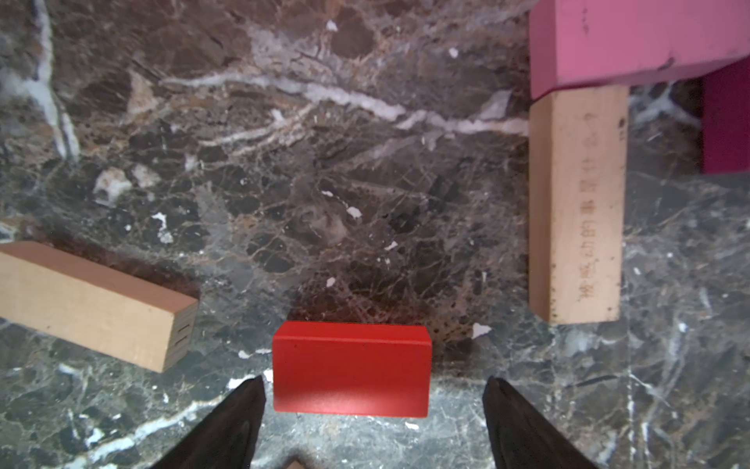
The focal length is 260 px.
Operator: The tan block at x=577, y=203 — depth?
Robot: 9.1 centimetres.
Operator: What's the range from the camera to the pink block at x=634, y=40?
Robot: 8.3 centimetres.
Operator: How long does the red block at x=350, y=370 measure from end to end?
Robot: 5.7 centimetres.
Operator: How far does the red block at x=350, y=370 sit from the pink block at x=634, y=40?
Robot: 13.7 centimetres.
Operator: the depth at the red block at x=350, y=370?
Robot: 9.5 centimetres.
